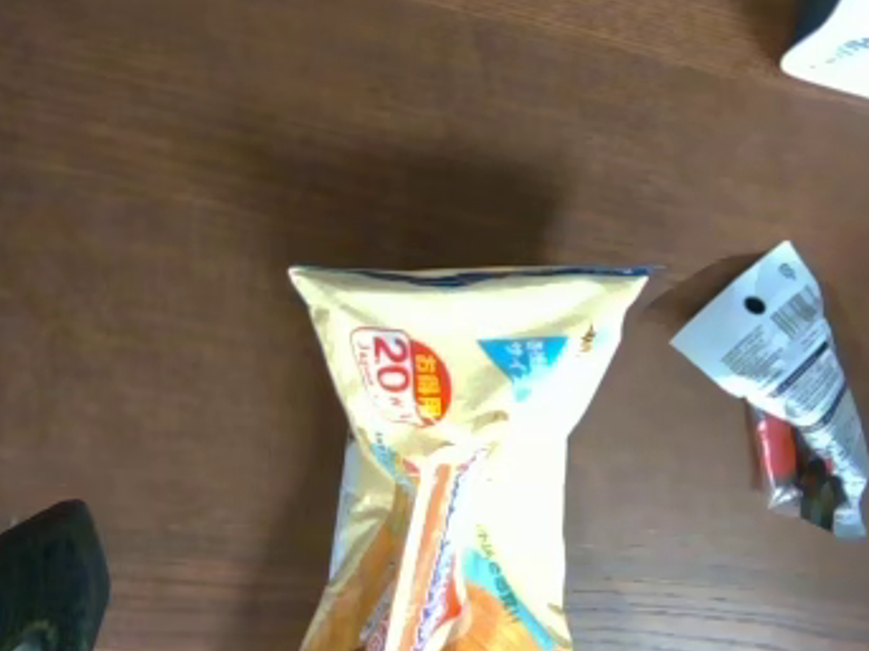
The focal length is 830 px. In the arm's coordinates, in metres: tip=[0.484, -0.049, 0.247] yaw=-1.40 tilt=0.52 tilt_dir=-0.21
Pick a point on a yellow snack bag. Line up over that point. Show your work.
Yellow snack bag: pixel (469, 350)
Spot straight below the gripper: (397, 366)
Offset right in the image ≈ 0.025 m
Offset up in the image ≈ 0.005 m
Image right, in the arm's axes = (cos(yaw), sin(yaw)) = (cos(-1.40), sin(-1.40)) = (0.170, -0.985)
Image up, in the arm's axes = (-sin(yaw), cos(yaw)) = (0.985, 0.170)
Move = offset right × image right + offset up × image up = 0.025 × (0.170, -0.985) + 0.005 × (0.985, 0.170) = (0.009, -0.024) m
New position = tip + move = (0.484, -0.049) + (0.009, -0.024) = (0.493, -0.073) m
Distance to move = √(0.009² + (-0.024)²) = 0.026 m
Lined up before the move (within 0.02 m)? 0.026 ≥ 0.02, so no
